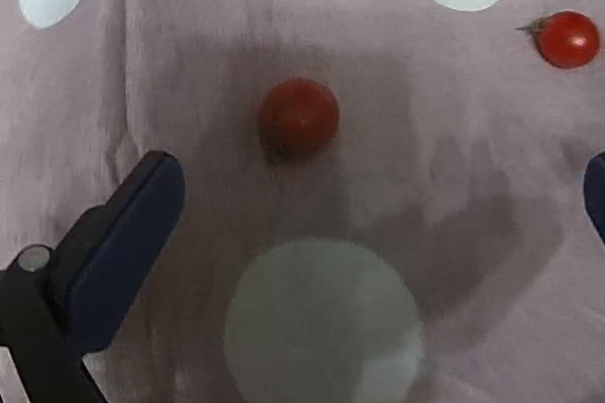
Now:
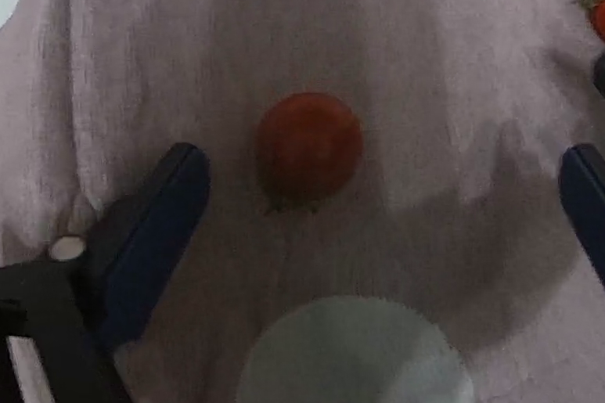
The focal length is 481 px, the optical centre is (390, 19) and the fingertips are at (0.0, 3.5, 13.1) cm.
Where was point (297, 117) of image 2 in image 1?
[292, 96]
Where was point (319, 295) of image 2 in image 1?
[303, 235]
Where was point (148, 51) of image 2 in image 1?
[183, 43]
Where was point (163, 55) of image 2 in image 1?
[194, 47]
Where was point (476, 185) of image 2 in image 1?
[435, 169]
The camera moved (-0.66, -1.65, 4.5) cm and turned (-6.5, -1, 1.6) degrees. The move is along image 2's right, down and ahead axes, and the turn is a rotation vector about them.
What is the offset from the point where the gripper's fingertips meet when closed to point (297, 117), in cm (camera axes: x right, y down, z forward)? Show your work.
Match in image 1: (292, 96)
Lens distortion: small
Corrected for the turn = (292, 96) rotated by (6.5, 1, -1.6) degrees = (303, 43)
Disparity in y = 43 - 117 = -74 px
Pixels from centre = 43 - 19 = 24 px
Depth = (focal length * move down - pixels from centre * move ahead) / disparity = (481 * (-1.65) - 24 * 4.5) / (-74) = (-793.65 - 108) / (-74) = -901.65 / (-74) = 12.2 cm
Right of the camera = (x - centre x) * depth / focal length = (297 - 390) * 12.2 / 481 = -2.4 cm
Down from the camera = (y - centre y) * depth / focal length = (117 - 19) * 12.2 / 481 = 2.5 cm
From the fingertips = (right, down, depth) - fingertips = (-2.4, 2.5, 12.2) - (0.0, 3.5, 13.1) = (-2.4, -1.0, -0.9) cm
Would closing now pinch that exact spot? maybe
